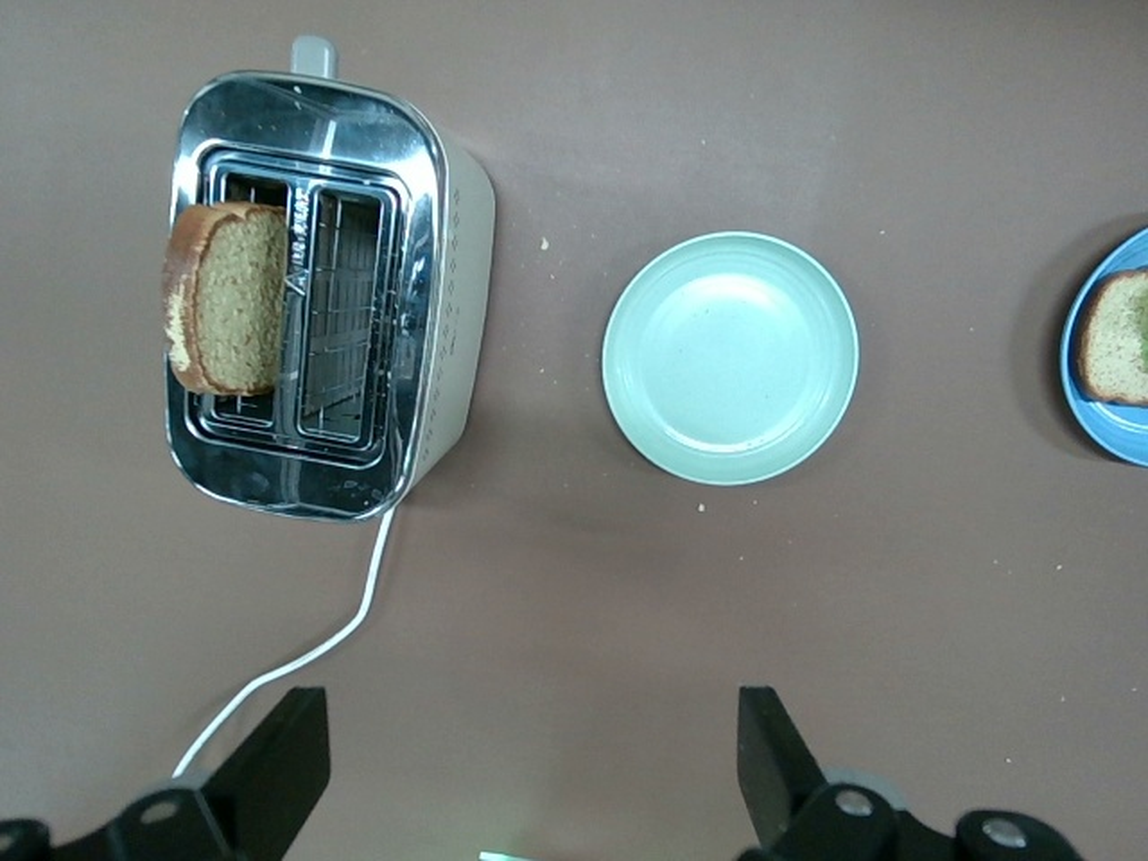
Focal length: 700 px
[INFO] the plate at 730,336 - width: 199mm
[INFO] depth of the bread slice at 225,260: 359mm
